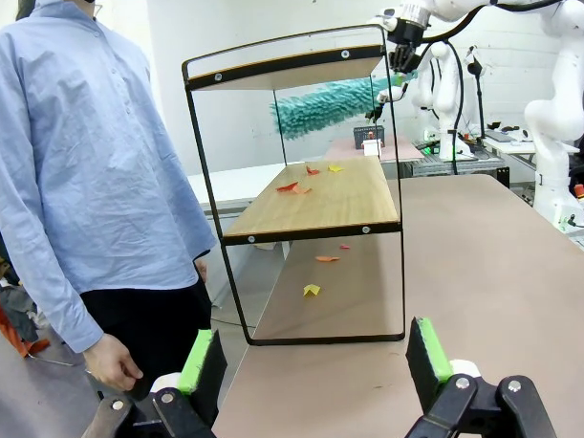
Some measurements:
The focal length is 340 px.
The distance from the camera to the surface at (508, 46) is 2.87 m.
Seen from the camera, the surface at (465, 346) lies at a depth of 0.36 m.
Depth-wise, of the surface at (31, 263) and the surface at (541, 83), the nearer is the surface at (31, 263).
